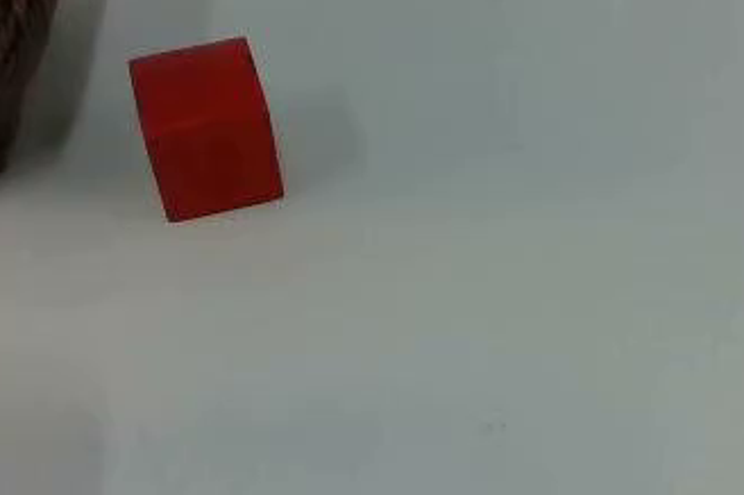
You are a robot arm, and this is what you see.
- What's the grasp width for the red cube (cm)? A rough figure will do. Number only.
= 5
